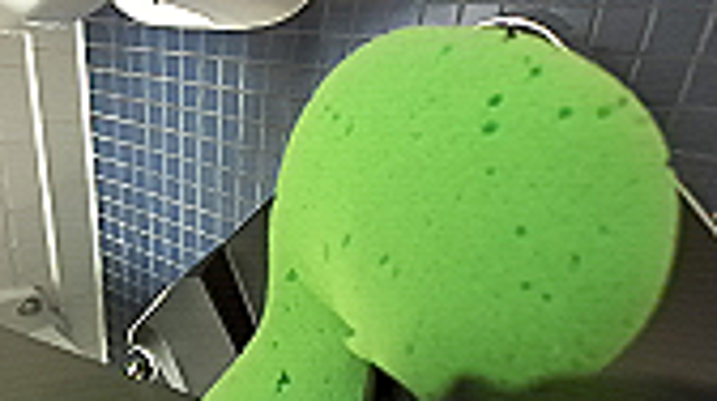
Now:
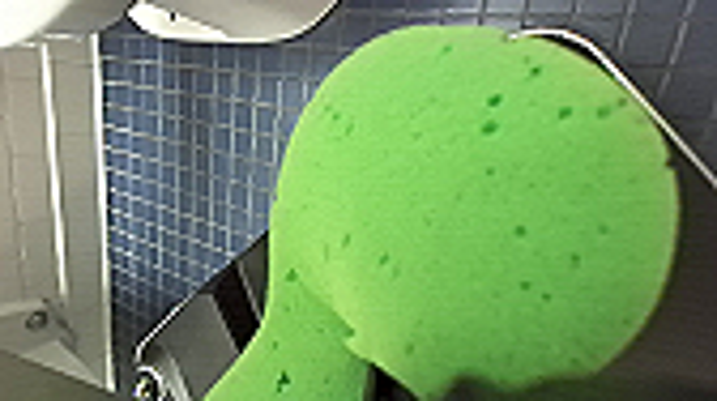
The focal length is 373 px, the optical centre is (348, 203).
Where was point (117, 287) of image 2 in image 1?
[109, 275]
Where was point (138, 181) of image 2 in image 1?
[126, 168]
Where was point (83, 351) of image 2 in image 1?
[77, 338]
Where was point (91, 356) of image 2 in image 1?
[86, 341]
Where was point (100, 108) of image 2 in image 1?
[86, 95]
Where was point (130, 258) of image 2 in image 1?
[121, 245]
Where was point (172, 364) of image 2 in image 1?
[164, 346]
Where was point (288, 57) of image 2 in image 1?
[273, 44]
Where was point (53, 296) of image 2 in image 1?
[45, 283]
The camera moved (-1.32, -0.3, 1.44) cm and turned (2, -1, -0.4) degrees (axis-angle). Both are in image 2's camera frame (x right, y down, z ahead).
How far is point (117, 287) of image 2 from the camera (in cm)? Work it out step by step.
Same point in image 1: (109, 275)
Lens distortion: small
Without the rotation = (109, 275) rotated by (-2, 1, 0.4) degrees = (116, 286)
Parallax in x = 116 - 117 = -1 px, too small to triangulate
Depth by eye ≈ 102.4 cm
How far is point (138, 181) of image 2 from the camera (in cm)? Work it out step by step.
Same point in image 1: (126, 168)
Lens distortion: small
Without the rotation = (126, 168) rotated by (-2, 1, 0.4) degrees = (136, 180)
Parallax in x = 136 - 138 = -2 px, too small to triangulate
Depth by eye ≈ 89.5 cm
